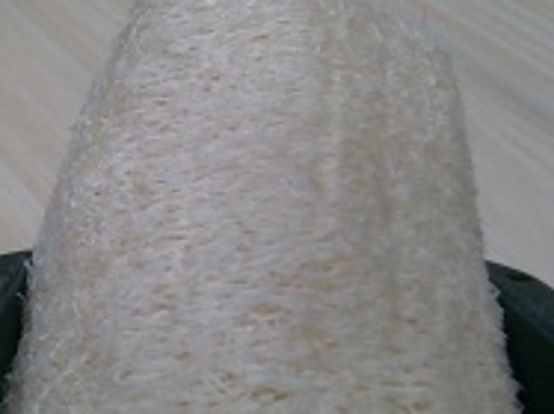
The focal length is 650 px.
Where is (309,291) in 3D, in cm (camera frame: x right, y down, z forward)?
(0.3, 0.9, 6.7)

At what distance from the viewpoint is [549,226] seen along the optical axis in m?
0.180

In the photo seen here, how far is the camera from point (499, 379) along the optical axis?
75 millimetres

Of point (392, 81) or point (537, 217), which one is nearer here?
point (392, 81)

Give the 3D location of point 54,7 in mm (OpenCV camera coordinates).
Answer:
(-76, -69, 215)

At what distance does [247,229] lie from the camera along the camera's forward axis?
7.0 cm

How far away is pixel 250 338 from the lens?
63 mm

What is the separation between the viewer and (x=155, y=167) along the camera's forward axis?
76mm

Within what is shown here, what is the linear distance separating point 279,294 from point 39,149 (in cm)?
13.7

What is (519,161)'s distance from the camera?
0.192m

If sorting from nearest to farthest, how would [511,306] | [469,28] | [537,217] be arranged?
[511,306]
[537,217]
[469,28]

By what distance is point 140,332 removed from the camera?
64 millimetres

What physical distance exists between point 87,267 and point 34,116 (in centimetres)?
13.2

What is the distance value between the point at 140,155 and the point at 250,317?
26 mm

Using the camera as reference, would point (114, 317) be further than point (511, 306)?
No

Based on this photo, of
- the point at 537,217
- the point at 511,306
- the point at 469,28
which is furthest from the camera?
the point at 469,28

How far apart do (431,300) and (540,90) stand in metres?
0.155

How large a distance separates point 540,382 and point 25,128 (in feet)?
0.508

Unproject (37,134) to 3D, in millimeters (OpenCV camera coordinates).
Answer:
(-71, -22, 184)

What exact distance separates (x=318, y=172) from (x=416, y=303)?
1.8cm

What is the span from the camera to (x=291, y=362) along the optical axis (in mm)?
62

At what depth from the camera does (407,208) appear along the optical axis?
0.260 ft

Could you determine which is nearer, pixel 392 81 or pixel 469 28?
pixel 392 81
